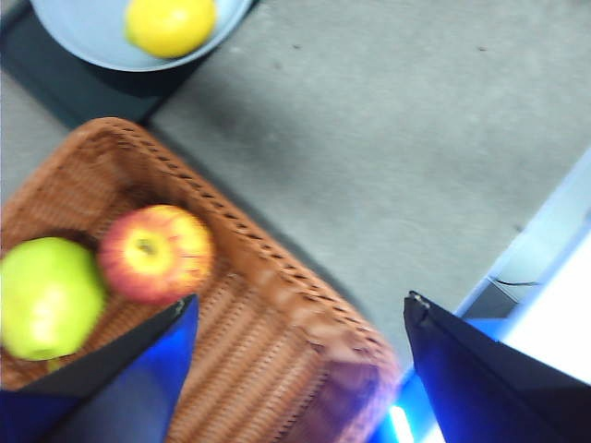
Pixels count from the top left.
Do you know how far the fingertips are from the lemon at pixel <171, 22>? No need to be exact.
293 millimetres
Is the pointing axis of your fingers within 48 millimetres of the basket at pixel <278, 305>?
No
